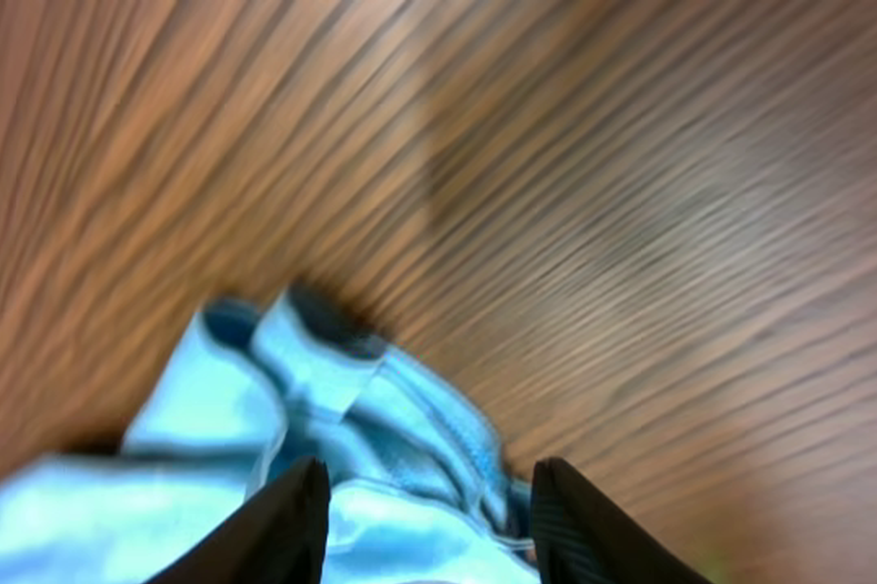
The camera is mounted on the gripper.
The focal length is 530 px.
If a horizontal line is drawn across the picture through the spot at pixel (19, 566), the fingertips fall above it.
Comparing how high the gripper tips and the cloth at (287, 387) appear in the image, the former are lower.
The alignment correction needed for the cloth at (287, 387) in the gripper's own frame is 4.7 cm to the left and 3.2 cm down.
